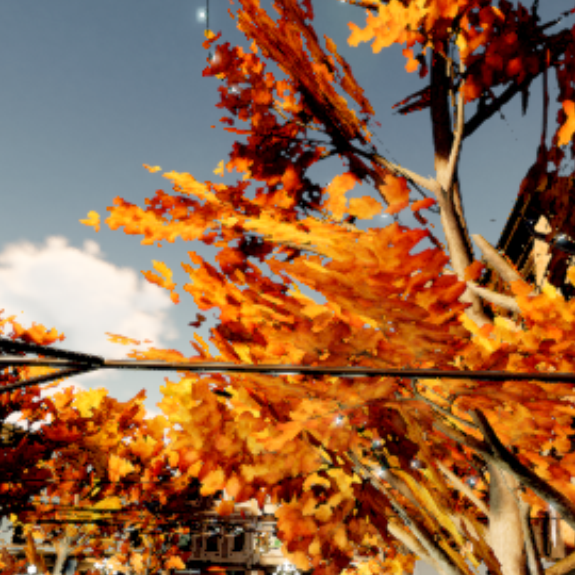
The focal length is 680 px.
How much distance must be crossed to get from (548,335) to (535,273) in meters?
15.7

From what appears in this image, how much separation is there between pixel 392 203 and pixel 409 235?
20 centimetres

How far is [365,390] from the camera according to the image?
135 inches

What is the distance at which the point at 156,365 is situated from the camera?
2.15 m

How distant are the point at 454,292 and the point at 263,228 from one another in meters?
3.67

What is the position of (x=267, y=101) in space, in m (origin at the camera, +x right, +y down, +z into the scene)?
(-0.16, -2.32, 8.92)

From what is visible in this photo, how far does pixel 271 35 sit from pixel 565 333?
6022 millimetres

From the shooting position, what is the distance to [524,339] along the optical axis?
10.7ft

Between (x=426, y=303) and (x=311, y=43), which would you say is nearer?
(x=426, y=303)

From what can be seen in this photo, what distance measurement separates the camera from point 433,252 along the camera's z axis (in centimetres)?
270

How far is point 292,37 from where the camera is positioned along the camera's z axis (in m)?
7.72

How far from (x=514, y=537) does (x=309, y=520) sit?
6.00 feet

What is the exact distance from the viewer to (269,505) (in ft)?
141

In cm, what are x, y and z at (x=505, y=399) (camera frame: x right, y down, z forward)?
(116, 59, 341)

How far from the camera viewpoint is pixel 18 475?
20820 mm

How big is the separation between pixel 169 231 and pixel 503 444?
175 inches

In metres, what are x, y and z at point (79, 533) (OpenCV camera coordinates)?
(-7.57, 9.43, 27.20)

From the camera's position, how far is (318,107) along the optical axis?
8590mm

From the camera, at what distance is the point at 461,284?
2.90 meters
